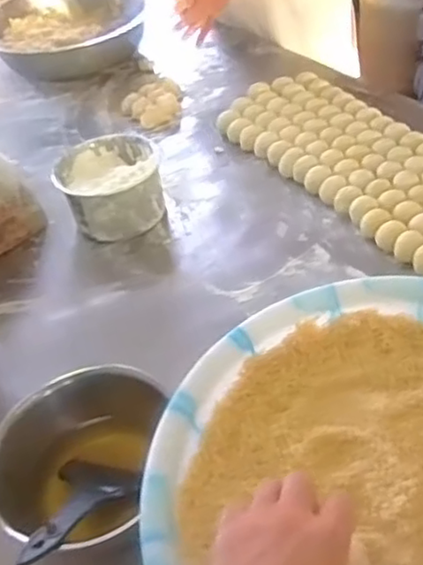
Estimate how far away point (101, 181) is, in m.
0.885
